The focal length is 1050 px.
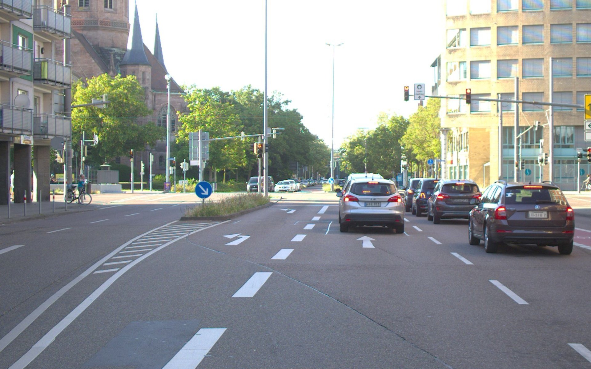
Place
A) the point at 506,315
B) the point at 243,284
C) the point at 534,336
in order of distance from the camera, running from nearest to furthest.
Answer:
the point at 534,336
the point at 506,315
the point at 243,284

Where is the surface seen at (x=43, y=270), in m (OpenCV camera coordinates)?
(-3.99, 1.42, 16.82)

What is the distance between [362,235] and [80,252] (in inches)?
336

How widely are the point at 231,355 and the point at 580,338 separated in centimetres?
341

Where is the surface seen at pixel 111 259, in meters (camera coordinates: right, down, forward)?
(-3.21, 1.38, 18.63)

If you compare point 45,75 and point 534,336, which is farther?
point 45,75

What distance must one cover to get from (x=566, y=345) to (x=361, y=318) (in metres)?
2.29

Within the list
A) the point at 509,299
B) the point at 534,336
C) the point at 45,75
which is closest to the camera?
the point at 534,336

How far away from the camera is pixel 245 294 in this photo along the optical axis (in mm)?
12848

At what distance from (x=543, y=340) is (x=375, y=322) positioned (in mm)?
1697

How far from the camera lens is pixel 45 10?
5510cm

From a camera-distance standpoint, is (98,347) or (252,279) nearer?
(98,347)

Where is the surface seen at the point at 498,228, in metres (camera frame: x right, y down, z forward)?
(4.14, 0.97, 21.37)

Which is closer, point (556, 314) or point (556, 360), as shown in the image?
point (556, 360)

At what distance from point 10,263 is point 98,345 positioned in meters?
9.49

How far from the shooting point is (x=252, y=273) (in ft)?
50.7

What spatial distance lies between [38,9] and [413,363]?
45.4 metres

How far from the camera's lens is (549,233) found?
20.3m

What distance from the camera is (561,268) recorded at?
58.7ft

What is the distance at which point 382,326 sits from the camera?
10355 mm

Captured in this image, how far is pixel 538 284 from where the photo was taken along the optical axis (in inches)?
586

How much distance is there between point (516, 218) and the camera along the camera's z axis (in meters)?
20.4

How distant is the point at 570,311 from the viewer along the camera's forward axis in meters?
11.9
